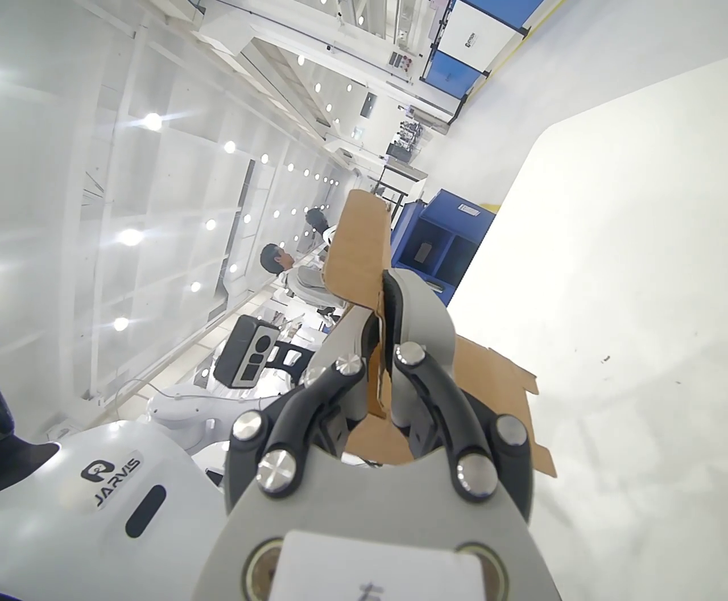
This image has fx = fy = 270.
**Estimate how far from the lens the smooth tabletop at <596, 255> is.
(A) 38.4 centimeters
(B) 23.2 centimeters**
A

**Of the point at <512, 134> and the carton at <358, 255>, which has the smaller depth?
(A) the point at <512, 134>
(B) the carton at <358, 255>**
B

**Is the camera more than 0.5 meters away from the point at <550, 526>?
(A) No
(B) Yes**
A

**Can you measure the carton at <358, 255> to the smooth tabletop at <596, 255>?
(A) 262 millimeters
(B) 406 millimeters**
B

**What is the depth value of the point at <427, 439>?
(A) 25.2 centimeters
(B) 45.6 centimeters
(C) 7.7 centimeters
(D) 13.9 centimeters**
C

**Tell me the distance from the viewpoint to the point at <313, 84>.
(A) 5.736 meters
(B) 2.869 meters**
A

